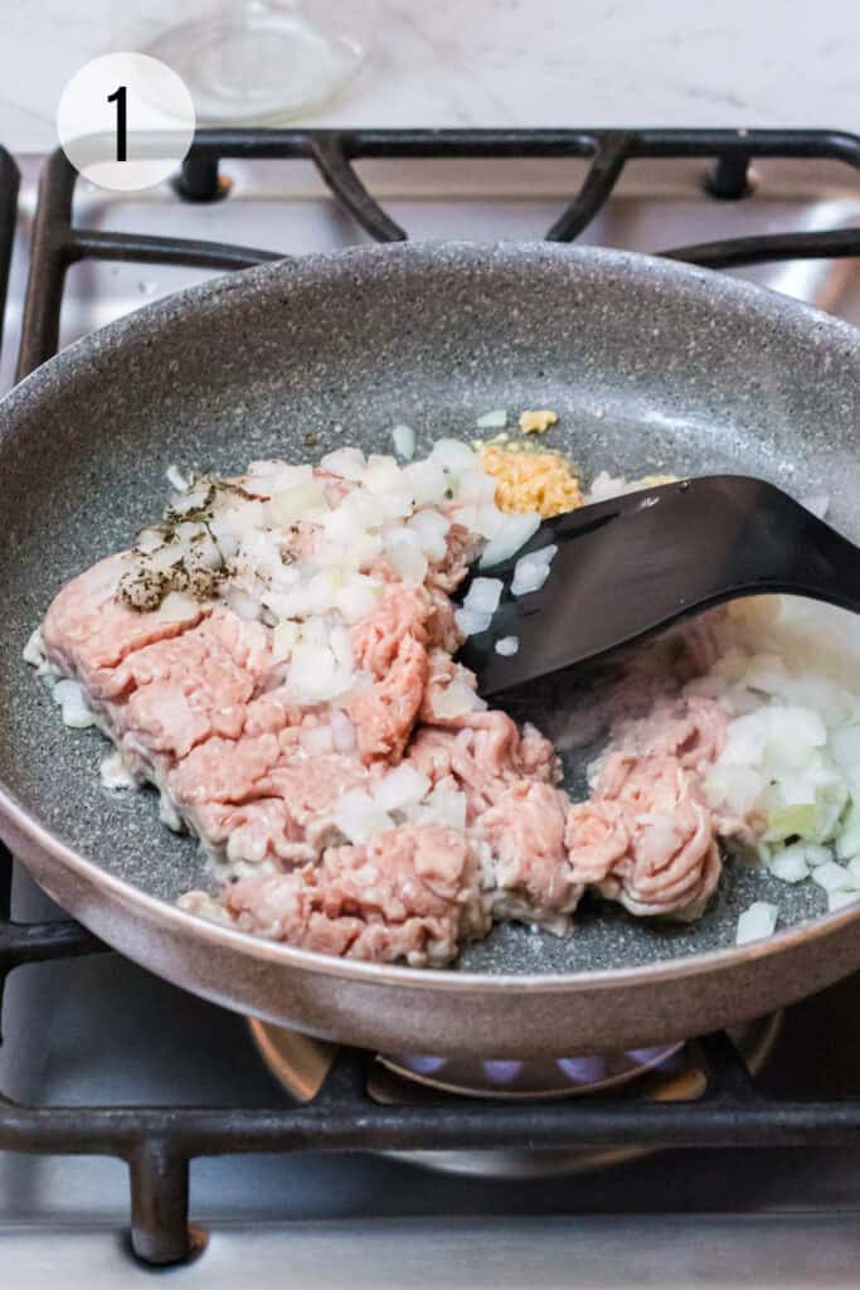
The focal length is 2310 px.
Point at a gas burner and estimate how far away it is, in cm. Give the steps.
Location: (513, 1086)
Edge pixels: (283, 1086), (763, 1063)
Apparent span = √((763 − 283)² + (1086 − 1063)²) = 481 px
Physical span ≈ 13.9 cm
Distance from the camera = focal length × physical span / apparent span = 2310 × 13.9 / 481 = 66.8 cm
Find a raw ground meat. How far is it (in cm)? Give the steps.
Location: (387, 719)
Edge pixels: (47, 658), (717, 874)
Apparent span = √((717 − 47)² + (874 − 658)²) = 704 px
Physical span ≈ 20.8 cm
Distance from the camera = focal length × physical span / apparent span = 2310 × 20.8 / 704 = 68.2 cm
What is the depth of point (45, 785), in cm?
70.5
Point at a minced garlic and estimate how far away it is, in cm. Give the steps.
Location: (531, 480)
Edge pixels: (481, 462), (582, 499)
Apparent span = √((582 − 481)² + (499 − 462)²) = 108 px
Physical span ≈ 3.6 cm
Distance from the camera = focal length × physical span / apparent span = 2310 × 3.6 / 108 = 77.0 cm
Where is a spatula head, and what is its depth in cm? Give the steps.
Location: (646, 572)
Edge pixels: (465, 645), (809, 514)
Apparent span = √((809 − 465)² + (645 − 514)²) = 368 px
Physical span ≈ 11.4 cm
Distance from the camera = focal length × physical span / apparent span = 2310 × 11.4 / 368 = 71.6 cm
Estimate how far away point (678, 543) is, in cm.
71.4
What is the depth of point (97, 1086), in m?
0.663
